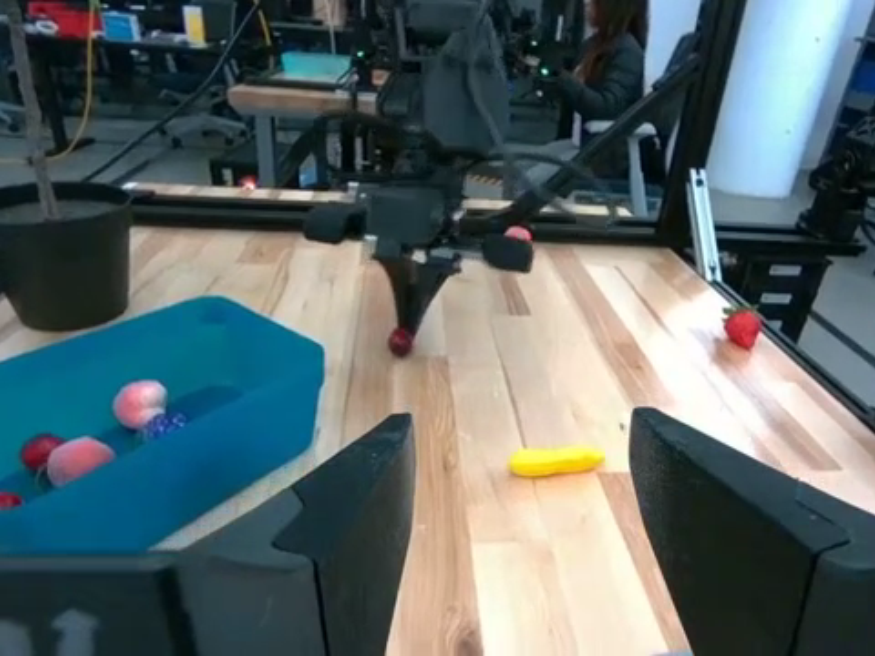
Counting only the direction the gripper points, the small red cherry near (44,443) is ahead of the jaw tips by 20 cm.
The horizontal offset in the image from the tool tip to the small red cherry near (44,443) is 25 cm to the left.
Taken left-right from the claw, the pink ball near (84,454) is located 22 cm to the left.
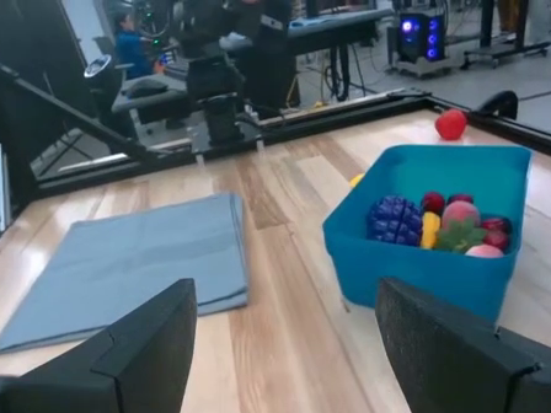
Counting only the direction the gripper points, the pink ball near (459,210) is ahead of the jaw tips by 23 cm.
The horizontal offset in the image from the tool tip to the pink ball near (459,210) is 17 cm to the right.
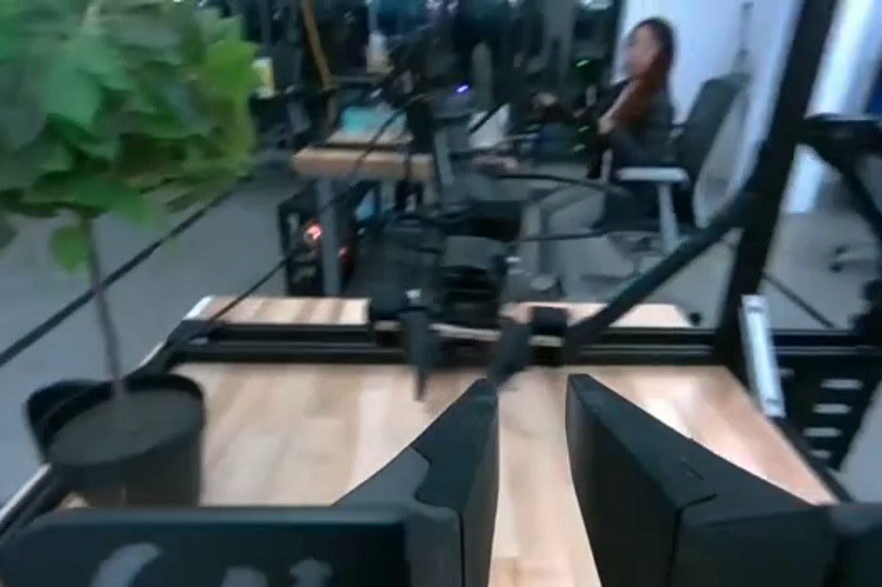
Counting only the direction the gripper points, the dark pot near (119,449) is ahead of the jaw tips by 26 cm.
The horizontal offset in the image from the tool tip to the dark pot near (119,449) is 29 cm to the left.
